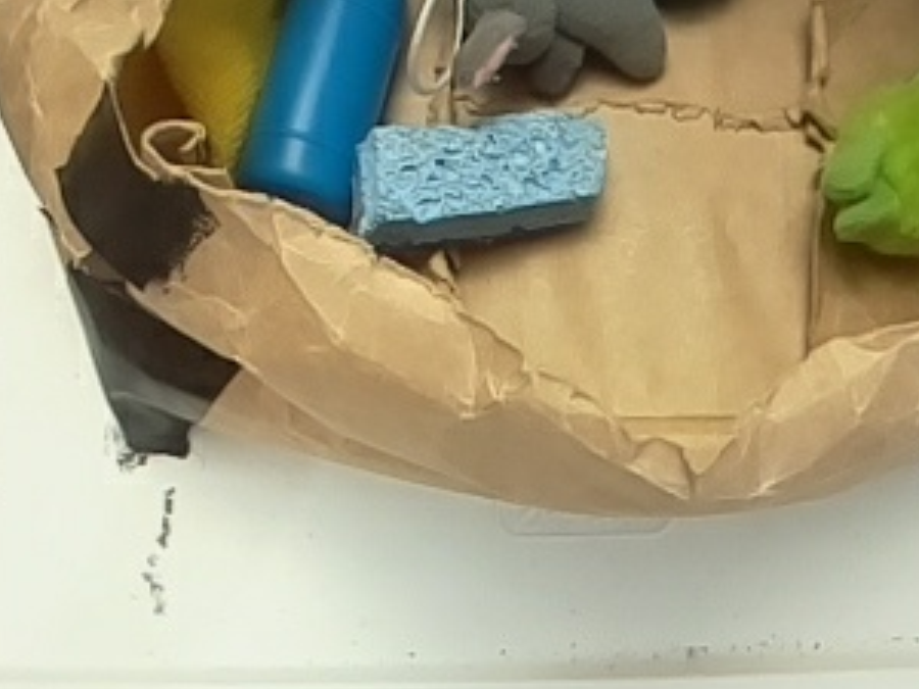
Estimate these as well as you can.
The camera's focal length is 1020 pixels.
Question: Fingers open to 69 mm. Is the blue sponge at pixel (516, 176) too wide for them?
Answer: Nope.

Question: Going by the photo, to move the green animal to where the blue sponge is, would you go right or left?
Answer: Left.

